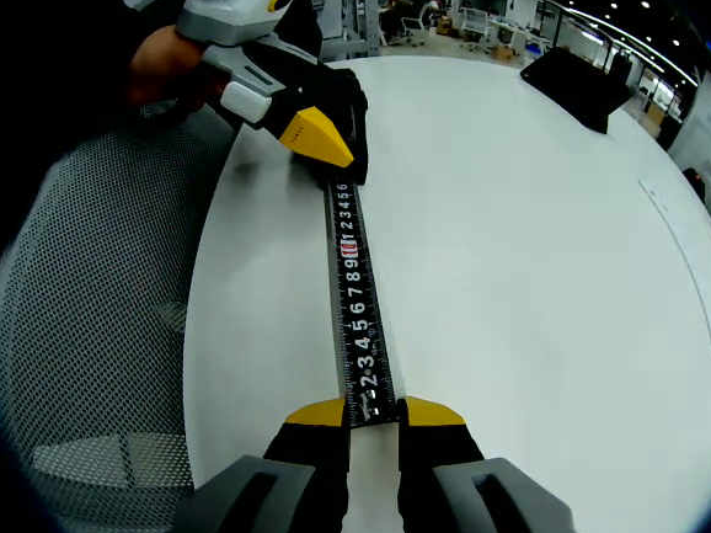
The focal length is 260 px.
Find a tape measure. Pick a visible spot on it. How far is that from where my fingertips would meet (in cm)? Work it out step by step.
Where the fingertips would meet: at (383, 387), depth ≈ 12.5 cm
Tape measure: at (363, 357), depth ≈ 11.8 cm
Forward = object depth − fingertip depth = 11.8 − 12.5 = -0.7 cm
Right of the fingertips ≈ -1.0 cm
Down from the fingertips ≈ -2.0 cm
Total distance = √(forward² + right² + down²) = √((-0.7)² + (-1.0)² + (-2.0)²) = 2.3 cm
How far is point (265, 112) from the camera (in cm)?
13.9
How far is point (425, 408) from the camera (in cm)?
9.2
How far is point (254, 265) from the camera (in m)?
0.166
